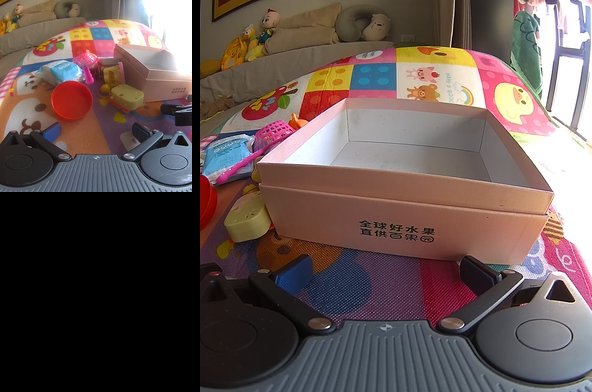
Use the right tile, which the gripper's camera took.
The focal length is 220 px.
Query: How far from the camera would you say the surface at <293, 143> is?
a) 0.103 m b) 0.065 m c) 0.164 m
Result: c
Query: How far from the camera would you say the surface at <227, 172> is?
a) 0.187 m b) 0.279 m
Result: a
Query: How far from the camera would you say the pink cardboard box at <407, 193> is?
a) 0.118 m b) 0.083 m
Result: a
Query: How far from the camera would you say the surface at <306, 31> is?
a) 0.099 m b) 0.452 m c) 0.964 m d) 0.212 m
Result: c
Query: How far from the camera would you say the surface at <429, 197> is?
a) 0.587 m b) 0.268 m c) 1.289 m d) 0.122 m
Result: d
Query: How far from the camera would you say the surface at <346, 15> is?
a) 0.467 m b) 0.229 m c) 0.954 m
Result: c
